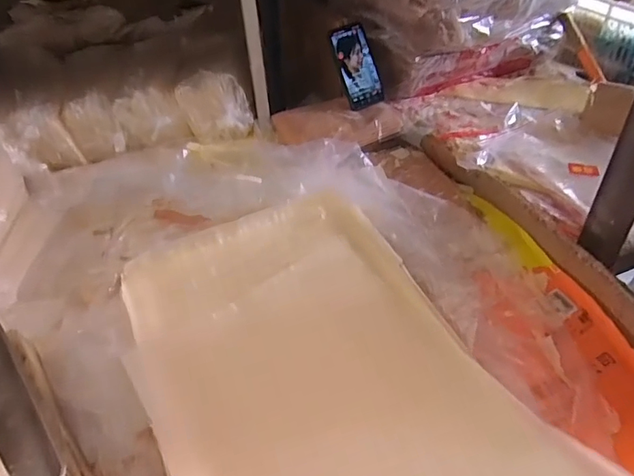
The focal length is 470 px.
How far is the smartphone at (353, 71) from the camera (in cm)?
90.7
